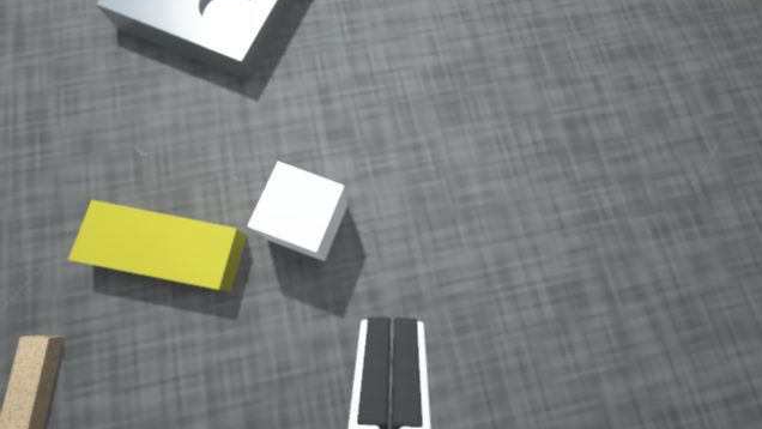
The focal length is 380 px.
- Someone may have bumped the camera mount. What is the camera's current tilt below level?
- around 76°
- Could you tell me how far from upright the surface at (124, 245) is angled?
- around 90°
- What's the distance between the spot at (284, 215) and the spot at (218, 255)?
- around 4.1 centimeters
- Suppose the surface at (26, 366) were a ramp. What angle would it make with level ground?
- around 0°
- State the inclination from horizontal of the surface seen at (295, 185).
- around 0°
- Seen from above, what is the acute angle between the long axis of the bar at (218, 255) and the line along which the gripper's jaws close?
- around 9°
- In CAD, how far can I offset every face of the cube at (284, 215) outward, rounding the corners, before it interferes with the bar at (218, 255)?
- around 1.1 centimeters
